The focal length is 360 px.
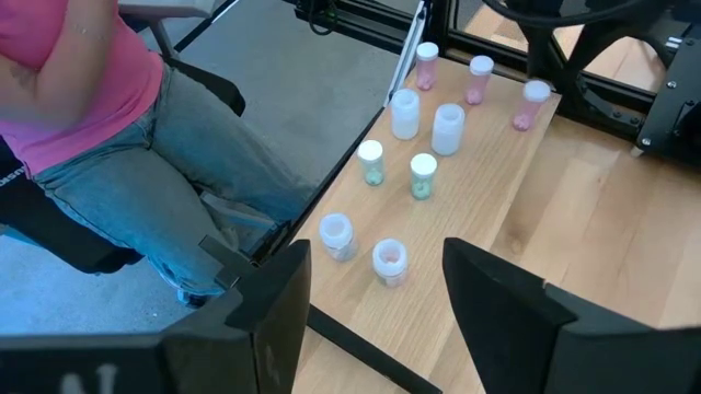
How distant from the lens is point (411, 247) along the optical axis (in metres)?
0.394

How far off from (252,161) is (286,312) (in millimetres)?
828

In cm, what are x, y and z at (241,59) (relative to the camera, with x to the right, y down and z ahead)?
(-64.5, -78.8, 202.1)

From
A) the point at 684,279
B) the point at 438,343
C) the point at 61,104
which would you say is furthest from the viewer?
the point at 61,104

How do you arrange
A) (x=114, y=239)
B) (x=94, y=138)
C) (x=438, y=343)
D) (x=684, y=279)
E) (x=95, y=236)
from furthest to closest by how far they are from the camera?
(x=95, y=236), (x=114, y=239), (x=94, y=138), (x=684, y=279), (x=438, y=343)

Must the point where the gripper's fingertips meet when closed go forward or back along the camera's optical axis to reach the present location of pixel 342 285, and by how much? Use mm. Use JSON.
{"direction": "forward", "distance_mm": 277}

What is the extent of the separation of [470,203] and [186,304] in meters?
1.208

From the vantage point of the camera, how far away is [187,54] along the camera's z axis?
2128 millimetres

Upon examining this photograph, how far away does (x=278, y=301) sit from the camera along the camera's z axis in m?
0.069

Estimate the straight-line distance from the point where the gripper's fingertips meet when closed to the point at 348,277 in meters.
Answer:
0.289

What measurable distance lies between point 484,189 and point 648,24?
209 mm

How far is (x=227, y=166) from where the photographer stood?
0.835 m

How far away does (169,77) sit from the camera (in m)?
0.732

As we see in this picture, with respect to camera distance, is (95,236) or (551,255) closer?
(551,255)

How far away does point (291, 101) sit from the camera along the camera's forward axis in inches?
70.55

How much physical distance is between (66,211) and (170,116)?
0.286m

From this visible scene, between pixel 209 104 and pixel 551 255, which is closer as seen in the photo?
pixel 551 255

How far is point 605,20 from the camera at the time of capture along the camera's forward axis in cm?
32.2

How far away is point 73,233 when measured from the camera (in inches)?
32.04

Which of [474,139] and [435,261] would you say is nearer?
[435,261]

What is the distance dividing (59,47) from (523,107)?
68.4 cm

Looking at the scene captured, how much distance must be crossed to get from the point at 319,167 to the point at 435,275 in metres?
1.242

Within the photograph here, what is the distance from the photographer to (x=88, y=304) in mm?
1351

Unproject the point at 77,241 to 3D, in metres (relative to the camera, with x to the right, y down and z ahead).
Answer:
(-0.643, 0.107, 0.807)

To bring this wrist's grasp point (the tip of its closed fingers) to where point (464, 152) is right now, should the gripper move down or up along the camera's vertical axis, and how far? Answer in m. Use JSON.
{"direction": "up", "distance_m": 0.073}

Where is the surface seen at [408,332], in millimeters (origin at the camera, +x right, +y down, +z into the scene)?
(56, 138, 351)

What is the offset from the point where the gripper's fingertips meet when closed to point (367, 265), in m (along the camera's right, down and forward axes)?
(0.006, 0.060, 0.283)
